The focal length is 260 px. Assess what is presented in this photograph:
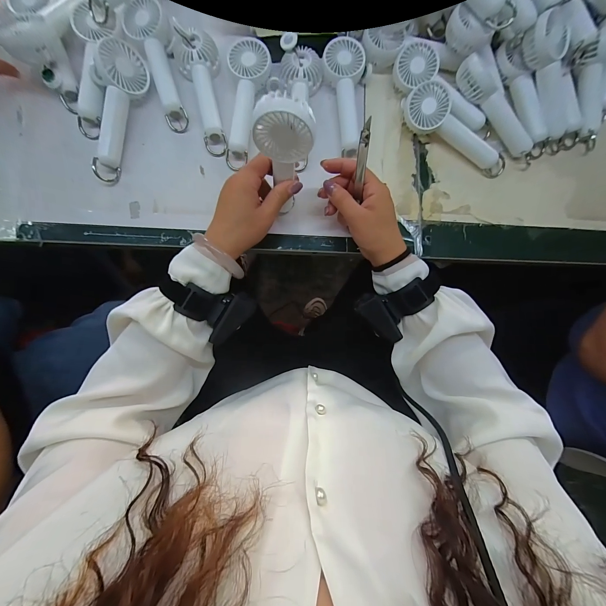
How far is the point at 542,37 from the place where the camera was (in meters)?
0.34

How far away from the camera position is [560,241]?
14.97 inches

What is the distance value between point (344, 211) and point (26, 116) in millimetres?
445

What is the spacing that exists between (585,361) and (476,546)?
364 mm

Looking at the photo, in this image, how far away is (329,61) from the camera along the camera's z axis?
0.36 metres

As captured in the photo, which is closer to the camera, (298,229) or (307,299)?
(298,229)

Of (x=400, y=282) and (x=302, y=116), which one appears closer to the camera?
(x=302, y=116)

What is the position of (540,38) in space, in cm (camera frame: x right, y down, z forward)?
(30.2, -33.6, 33.6)

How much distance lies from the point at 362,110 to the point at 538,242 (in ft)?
1.04

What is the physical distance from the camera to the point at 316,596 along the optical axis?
13.4 centimetres

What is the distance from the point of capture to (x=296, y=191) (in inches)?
11.85

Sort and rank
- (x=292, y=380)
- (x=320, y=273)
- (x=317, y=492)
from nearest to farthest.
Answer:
(x=317, y=492)
(x=292, y=380)
(x=320, y=273)

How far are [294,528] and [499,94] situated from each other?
55.0 centimetres

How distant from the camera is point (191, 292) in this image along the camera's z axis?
282mm

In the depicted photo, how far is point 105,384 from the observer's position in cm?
26.3

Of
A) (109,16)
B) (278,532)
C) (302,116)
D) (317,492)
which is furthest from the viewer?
(109,16)

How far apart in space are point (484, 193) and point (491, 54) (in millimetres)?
190

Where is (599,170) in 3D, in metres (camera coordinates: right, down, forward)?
(0.440, -0.196, 0.392)

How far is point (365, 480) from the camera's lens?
19.5 centimetres

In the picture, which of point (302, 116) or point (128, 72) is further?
point (128, 72)

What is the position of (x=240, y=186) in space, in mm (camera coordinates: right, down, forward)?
(-67, -126, 285)

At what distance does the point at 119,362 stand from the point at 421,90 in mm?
493

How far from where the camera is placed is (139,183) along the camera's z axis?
358 millimetres
